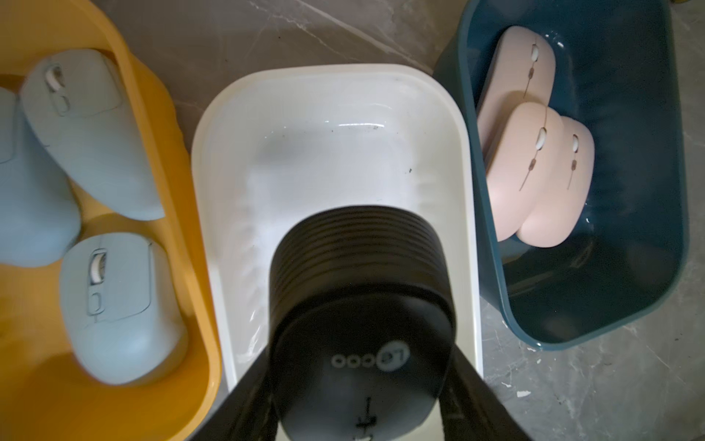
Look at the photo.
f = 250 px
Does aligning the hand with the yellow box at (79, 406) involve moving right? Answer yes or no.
No

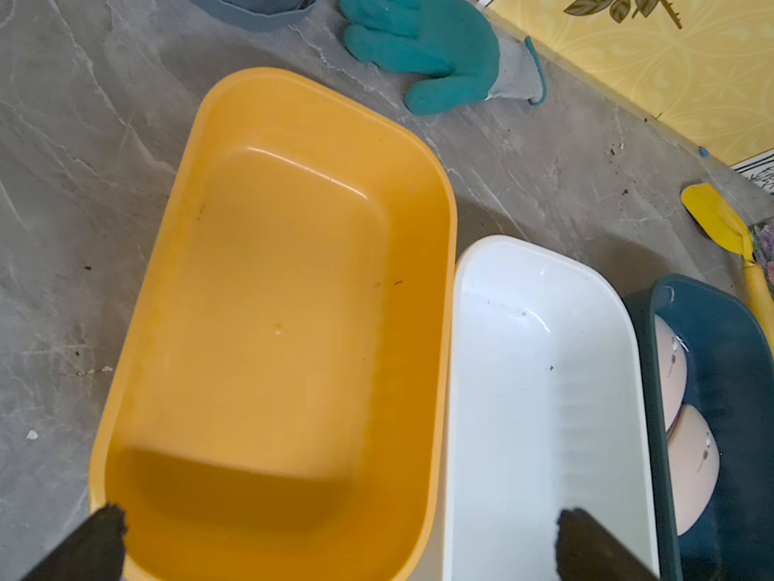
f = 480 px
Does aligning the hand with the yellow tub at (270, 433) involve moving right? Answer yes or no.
No

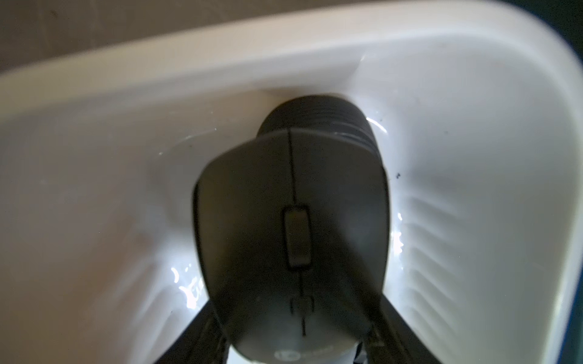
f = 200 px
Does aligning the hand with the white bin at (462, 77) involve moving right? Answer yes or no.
Yes

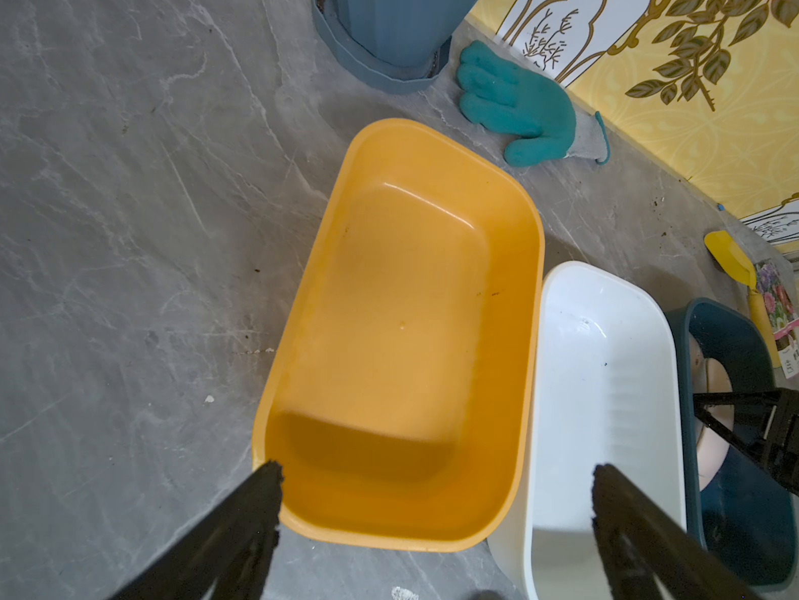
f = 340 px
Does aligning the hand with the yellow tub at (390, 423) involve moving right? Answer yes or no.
No

